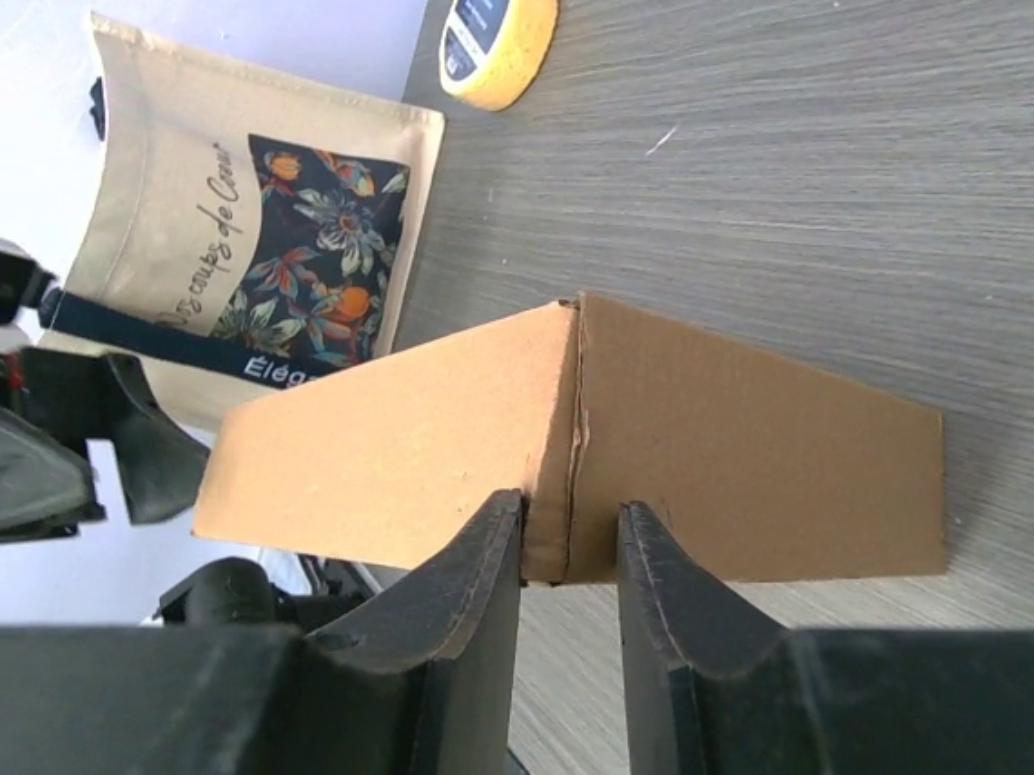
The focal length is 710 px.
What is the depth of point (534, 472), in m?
0.141
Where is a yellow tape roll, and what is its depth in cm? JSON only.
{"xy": [497, 29], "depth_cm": 50.0}
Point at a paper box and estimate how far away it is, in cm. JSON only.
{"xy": [788, 470], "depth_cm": 18.7}
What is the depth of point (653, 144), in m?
0.412
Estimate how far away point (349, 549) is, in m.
0.205
